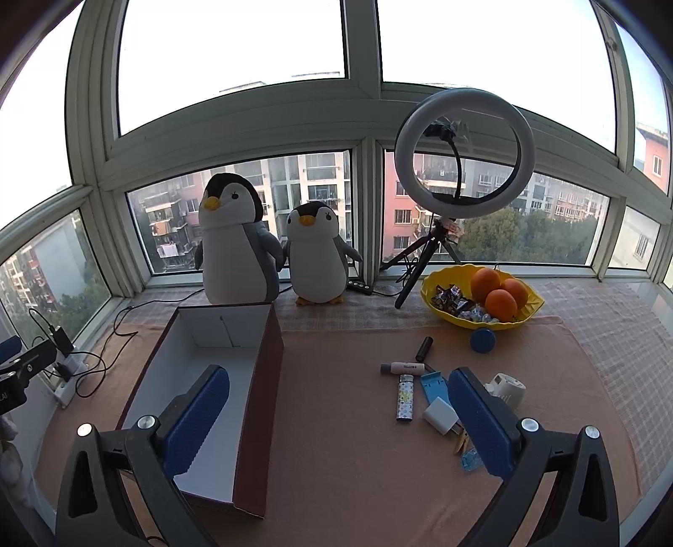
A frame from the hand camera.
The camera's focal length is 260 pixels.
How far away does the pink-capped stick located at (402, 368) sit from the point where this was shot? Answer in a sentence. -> Along the camera's viewing axis, the pink-capped stick located at (402, 368) is 39.4 cm out.
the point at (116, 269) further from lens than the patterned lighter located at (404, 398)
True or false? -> true
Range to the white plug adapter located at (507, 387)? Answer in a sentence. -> The white plug adapter located at (507, 387) lies at roughly 29.6 cm from the camera.
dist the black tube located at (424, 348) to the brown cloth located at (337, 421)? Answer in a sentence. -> The distance separating the black tube located at (424, 348) and the brown cloth located at (337, 421) is roughly 19.4 cm.
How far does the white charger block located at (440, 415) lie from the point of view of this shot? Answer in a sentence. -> The distance from the camera to the white charger block located at (440, 415) comes out to 30.8 cm.
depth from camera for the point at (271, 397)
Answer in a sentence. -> The range from the camera to the point at (271, 397) is 34.5 cm.
